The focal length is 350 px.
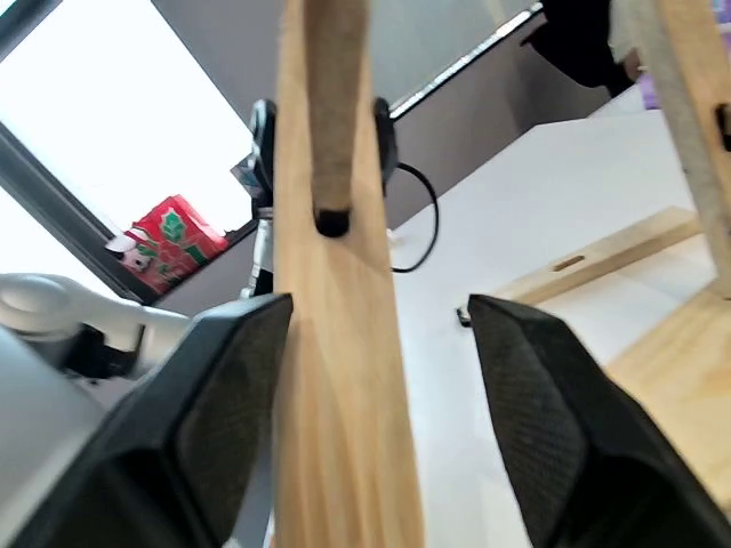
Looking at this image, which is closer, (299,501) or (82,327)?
(299,501)

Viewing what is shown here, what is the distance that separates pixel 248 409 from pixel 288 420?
3.0 centimetres

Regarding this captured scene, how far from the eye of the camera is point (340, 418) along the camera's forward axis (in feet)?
0.313

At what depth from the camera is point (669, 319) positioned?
0.929ft

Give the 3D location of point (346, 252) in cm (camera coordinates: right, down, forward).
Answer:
(-0.7, -1.3, 11.4)

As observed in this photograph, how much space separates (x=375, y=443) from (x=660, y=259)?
383 millimetres

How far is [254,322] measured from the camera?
7.3 cm

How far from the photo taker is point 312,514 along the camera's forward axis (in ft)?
0.297

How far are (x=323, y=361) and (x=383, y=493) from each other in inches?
1.49

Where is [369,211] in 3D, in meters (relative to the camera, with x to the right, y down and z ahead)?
(0.000, -0.028, 0.121)

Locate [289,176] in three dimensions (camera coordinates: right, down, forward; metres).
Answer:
(-0.028, -0.041, 0.122)

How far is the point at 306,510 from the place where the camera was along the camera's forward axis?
3.59 inches

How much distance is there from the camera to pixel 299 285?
0.109m

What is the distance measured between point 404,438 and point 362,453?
12 mm

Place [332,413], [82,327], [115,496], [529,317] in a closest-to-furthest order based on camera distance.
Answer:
1. [115,496]
2. [529,317]
3. [332,413]
4. [82,327]

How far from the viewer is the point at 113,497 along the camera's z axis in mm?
50

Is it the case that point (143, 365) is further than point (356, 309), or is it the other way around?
point (143, 365)

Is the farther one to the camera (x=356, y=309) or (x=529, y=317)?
(x=356, y=309)

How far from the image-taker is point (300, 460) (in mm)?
94

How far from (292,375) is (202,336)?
0.133ft

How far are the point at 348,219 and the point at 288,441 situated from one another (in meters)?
0.071

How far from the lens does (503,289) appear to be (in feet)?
1.502

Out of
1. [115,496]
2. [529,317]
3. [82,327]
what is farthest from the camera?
[82,327]
